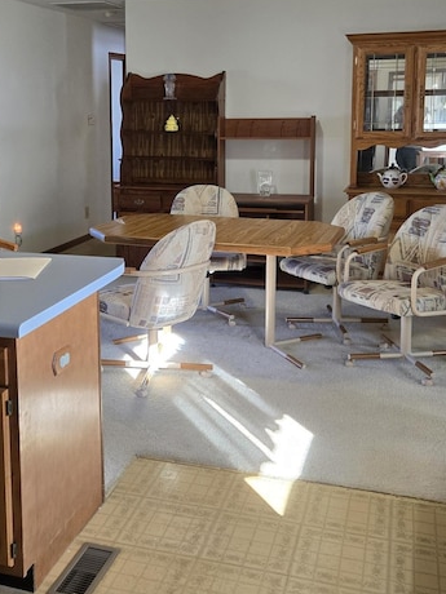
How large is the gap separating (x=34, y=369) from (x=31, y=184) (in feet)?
16.1

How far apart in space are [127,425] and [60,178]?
4371mm

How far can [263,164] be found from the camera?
6242 millimetres

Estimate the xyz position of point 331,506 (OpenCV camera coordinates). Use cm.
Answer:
(39, 75, 278)

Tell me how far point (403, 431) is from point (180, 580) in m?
1.44

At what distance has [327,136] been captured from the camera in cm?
604

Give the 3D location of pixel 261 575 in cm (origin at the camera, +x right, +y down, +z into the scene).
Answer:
(11, 85, 239)

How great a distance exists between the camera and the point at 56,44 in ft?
22.7

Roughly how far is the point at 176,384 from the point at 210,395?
9.0 inches

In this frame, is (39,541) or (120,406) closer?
(39,541)

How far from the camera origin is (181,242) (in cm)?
348

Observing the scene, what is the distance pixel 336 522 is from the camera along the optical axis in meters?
2.68

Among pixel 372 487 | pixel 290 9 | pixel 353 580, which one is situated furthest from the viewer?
pixel 290 9

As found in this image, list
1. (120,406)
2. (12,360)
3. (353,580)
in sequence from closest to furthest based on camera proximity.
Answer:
1. (12,360)
2. (353,580)
3. (120,406)

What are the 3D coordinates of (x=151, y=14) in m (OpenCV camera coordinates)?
(-0.62, -2.49, 6.20)

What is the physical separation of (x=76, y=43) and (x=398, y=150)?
11.7ft

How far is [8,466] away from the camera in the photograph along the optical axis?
2050mm

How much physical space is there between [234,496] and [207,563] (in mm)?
416

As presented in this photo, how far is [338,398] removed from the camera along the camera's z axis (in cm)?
377

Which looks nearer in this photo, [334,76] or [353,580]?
[353,580]

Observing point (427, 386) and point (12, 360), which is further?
point (427, 386)

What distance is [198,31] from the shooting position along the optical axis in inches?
242

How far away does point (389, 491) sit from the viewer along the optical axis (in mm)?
2900
